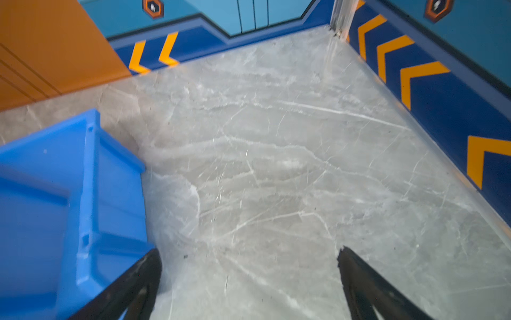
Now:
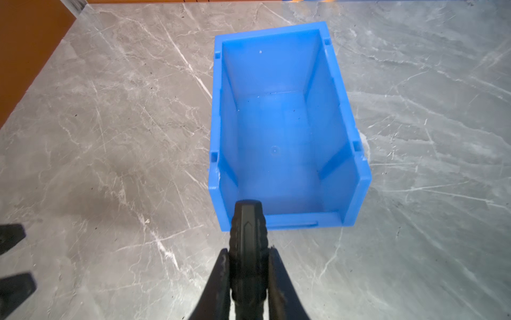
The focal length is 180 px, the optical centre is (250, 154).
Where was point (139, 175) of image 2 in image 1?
out of view
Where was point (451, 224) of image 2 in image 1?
[273, 251]
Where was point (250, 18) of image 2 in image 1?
[94, 102]
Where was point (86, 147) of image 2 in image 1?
out of view
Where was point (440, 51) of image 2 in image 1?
[254, 86]
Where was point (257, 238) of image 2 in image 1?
moved
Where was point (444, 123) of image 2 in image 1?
[261, 149]
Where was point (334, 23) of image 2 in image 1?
[170, 86]
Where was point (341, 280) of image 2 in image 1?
out of view
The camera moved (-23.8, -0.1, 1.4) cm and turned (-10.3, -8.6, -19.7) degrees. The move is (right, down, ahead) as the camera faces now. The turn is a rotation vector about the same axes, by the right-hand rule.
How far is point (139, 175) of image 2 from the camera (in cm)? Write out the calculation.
In image 1: out of view, so can't triangulate
Depth ≈ 31.5 cm
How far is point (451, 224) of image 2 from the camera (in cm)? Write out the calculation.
In image 1: (273, 251)
Lens distortion: small, but non-square pixels can throw off triangulation
Depth ≈ 24.0 cm
